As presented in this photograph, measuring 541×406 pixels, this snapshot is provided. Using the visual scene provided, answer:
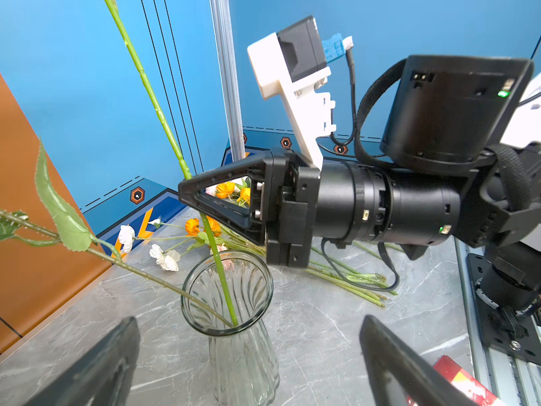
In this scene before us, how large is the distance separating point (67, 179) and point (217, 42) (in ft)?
1.972

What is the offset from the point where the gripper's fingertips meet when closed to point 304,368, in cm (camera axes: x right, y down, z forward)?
(6.1, 19.6, 27.7)

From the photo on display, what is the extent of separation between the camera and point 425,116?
0.473 ft

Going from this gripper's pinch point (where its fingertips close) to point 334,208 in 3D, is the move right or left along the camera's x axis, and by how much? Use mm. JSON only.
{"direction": "right", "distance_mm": 54}

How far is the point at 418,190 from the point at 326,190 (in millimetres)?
64

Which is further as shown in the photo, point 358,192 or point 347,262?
point 347,262

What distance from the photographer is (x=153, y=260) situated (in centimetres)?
55.9

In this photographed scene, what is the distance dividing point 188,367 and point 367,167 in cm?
39.9

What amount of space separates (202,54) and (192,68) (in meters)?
0.062

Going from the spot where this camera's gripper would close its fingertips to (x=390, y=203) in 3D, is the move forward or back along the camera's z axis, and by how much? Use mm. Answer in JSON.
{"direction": "forward", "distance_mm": 74}

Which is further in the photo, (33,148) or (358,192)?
(33,148)

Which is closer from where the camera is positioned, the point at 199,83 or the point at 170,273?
the point at 170,273

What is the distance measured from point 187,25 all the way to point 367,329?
80.5 cm

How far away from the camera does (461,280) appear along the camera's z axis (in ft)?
1.625

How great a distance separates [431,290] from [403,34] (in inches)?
21.52

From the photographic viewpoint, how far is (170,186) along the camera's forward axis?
2.292 feet

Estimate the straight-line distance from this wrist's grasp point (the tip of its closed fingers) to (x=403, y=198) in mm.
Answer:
136

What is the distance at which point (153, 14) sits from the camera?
537 millimetres

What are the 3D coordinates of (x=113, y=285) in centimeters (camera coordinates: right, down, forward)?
(-37.0, 17.9, 50.3)

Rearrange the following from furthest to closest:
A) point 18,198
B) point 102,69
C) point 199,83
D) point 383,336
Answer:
1. point 199,83
2. point 102,69
3. point 18,198
4. point 383,336

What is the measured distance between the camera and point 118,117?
51.5 centimetres

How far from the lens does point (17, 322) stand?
41.9 centimetres

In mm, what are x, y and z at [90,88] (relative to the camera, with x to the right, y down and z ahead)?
(-390, -231, 450)

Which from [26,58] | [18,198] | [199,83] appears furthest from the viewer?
[199,83]

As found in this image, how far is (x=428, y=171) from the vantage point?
0.156m

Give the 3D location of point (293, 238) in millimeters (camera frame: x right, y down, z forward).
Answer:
(14, 21, 147)

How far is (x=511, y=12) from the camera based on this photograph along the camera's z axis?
19.38 inches
